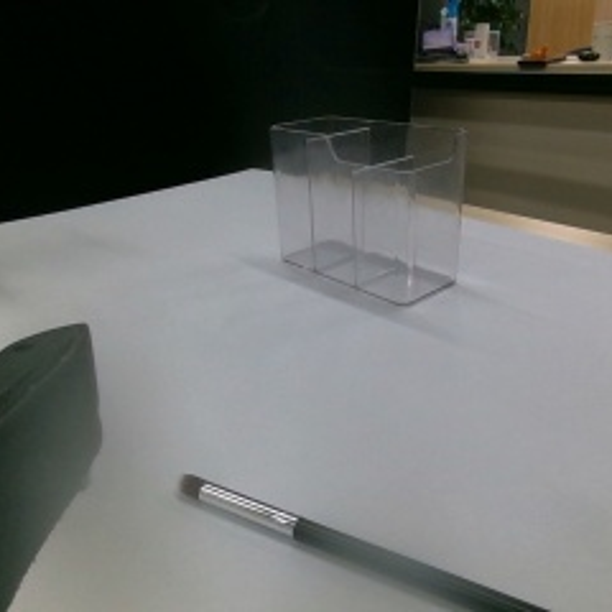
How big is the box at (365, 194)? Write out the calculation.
True size ~ 12.1 cm
Edges: (361, 290), (369, 121)
Size in pixels = sqrt((369 - 361)**2 + (290 - 121)**2) = 169 px
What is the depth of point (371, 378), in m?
0.276
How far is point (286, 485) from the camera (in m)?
0.213
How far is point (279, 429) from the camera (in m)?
0.244
